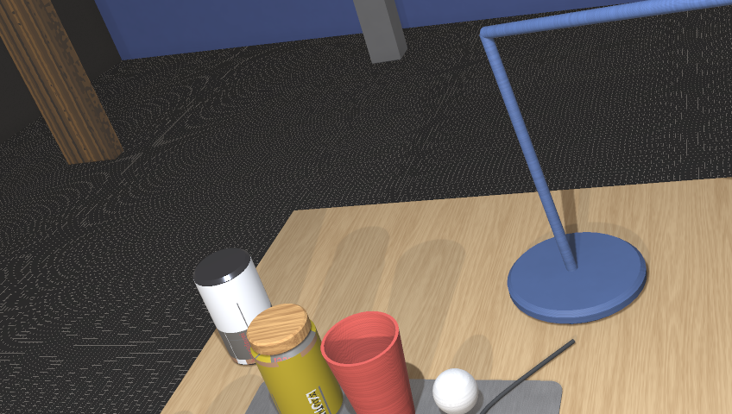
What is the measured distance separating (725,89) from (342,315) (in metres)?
1.916

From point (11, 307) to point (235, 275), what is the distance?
1.974m

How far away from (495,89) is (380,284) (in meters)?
2.041

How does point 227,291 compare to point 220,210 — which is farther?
point 220,210

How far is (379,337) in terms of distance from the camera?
31.31 inches

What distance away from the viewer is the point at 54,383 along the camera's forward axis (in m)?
2.173

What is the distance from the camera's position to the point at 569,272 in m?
0.889

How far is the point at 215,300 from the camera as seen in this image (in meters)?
0.891

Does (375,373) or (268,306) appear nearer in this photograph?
(375,373)

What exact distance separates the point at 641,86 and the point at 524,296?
6.405 feet

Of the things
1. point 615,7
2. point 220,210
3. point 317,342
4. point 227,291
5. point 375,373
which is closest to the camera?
point 615,7

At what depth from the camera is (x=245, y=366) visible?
0.942 meters

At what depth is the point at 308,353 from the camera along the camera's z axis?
2.566 ft

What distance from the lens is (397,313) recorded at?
944 mm

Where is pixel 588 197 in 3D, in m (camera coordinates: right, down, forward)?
(0.275, -0.012, 1.032)

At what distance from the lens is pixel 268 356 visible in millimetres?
777

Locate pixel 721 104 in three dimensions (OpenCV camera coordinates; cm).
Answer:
(102.3, -29.5, 240.2)
